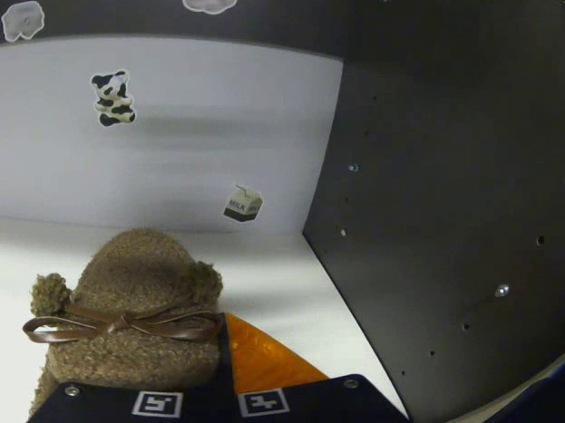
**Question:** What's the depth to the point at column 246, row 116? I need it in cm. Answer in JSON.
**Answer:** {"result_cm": 23.0}

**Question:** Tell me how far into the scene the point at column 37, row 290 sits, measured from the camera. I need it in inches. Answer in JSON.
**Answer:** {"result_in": 3.4}

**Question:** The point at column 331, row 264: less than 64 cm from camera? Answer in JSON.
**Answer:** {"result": true}

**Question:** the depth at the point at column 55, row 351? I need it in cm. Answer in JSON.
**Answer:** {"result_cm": 7.3}

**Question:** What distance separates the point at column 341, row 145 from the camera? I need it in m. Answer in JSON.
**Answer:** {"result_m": 0.253}

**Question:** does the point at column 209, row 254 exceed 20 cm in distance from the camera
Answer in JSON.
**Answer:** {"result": true}

